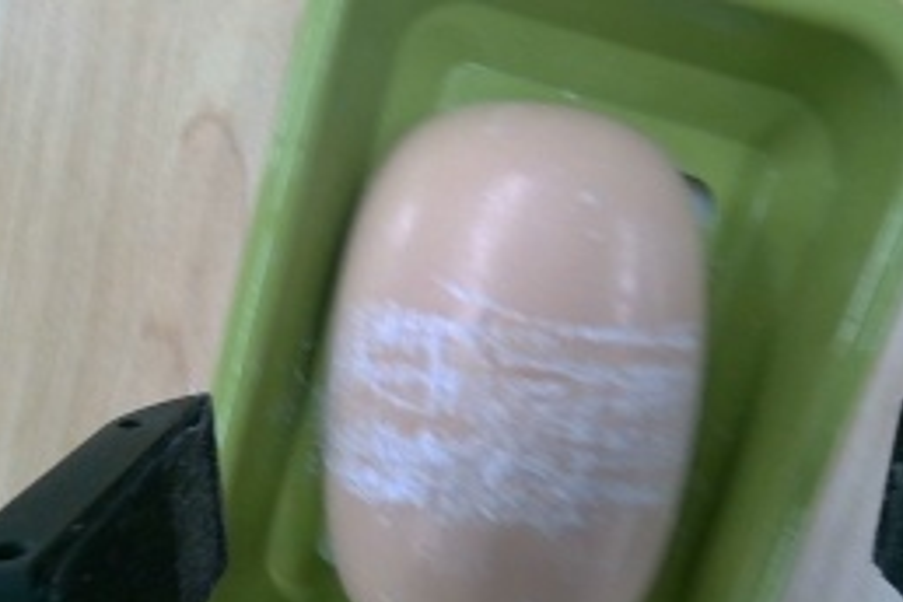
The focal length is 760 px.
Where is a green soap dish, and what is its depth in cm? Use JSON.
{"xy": [789, 96], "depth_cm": 11.1}
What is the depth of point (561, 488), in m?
0.108
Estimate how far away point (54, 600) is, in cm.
6.1
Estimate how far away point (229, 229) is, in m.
0.147
